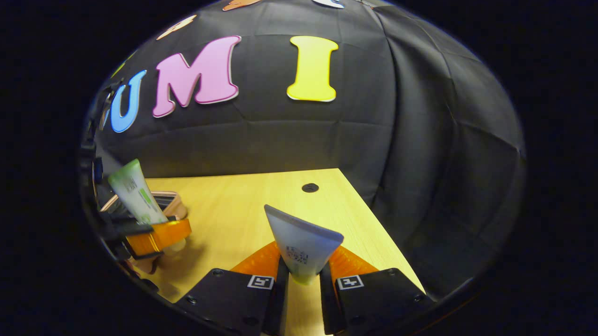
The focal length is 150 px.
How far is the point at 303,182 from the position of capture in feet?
1.690

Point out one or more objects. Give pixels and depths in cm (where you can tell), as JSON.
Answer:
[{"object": "table", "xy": [234, 205], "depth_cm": 39.4}, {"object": "white tube", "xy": [302, 243]}]

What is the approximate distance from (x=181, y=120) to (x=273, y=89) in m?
0.347

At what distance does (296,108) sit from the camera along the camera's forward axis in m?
0.459

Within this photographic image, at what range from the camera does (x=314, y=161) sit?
22.87 inches

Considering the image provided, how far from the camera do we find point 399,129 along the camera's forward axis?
526 millimetres

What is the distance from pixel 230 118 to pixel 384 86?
1.981 feet

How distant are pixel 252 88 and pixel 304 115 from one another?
0.654 feet

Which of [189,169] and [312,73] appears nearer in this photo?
[312,73]

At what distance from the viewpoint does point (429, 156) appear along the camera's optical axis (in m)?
0.421

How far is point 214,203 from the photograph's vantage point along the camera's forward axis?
40.3 cm

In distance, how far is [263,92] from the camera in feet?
1.347

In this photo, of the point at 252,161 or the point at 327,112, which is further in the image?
the point at 252,161

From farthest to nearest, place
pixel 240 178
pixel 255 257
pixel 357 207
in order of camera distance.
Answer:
pixel 240 178, pixel 357 207, pixel 255 257

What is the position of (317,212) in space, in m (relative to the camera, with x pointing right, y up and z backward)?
(0.046, -0.127, -0.360)

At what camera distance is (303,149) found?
547 millimetres

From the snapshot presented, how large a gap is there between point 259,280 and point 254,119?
48.3 centimetres

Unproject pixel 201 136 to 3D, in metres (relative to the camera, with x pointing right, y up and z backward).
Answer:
(-0.347, 0.129, -0.447)
